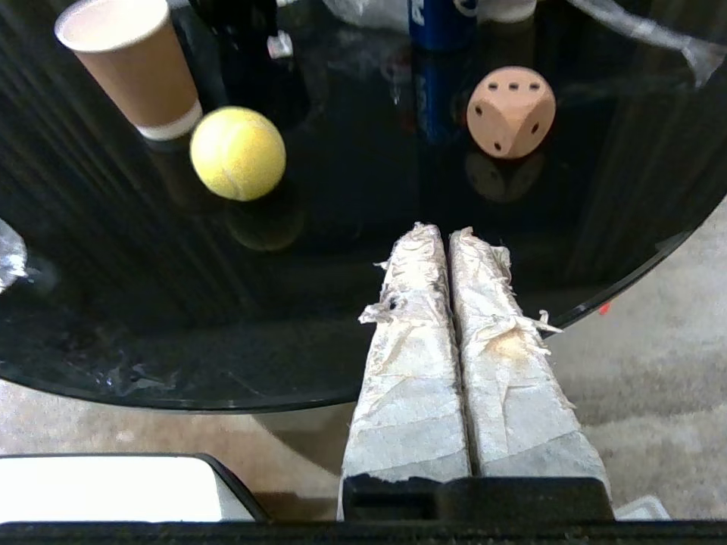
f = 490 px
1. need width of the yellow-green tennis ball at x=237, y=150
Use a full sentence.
Measured across, the yellow-green tennis ball at x=237, y=150 comes to 6.5 centimeters.
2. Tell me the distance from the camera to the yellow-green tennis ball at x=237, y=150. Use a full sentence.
The distance between the lens and the yellow-green tennis ball at x=237, y=150 is 33.1 centimeters.
